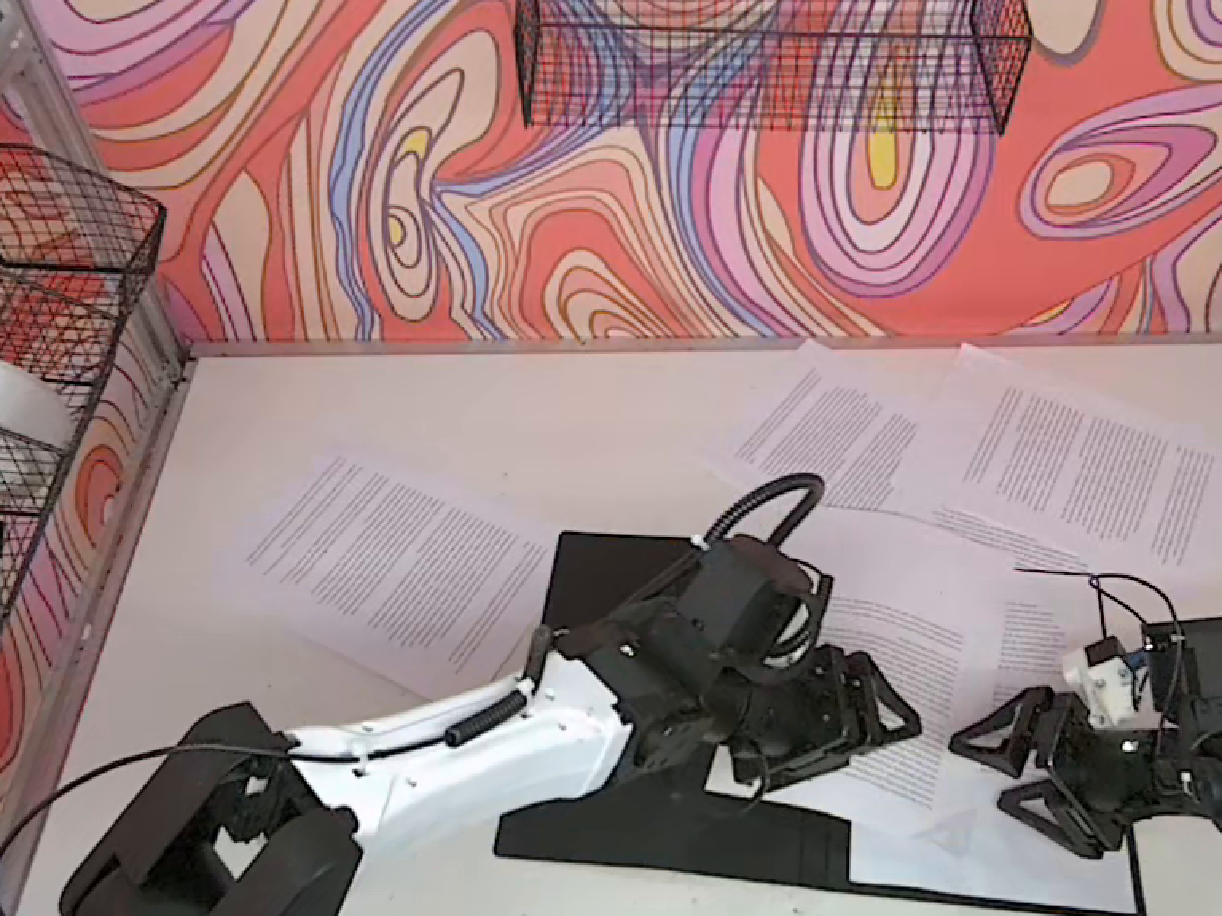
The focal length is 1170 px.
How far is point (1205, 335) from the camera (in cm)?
128.9
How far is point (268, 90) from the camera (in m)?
1.047
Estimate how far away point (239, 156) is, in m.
1.098
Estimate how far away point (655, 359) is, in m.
1.259
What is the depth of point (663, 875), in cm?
88.0
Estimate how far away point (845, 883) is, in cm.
87.7
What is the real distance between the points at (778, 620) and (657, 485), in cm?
45.2
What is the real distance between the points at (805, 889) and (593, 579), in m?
0.330
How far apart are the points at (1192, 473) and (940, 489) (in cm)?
24.9
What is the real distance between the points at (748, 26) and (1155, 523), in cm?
59.2
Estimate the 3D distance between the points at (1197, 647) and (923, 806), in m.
0.263
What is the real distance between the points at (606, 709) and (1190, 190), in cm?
87.2
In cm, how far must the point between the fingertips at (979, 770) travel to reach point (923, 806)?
5.1
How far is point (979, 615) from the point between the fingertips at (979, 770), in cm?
16.0
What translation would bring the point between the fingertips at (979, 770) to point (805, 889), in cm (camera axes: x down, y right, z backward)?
8.4, -13.5, 2.1
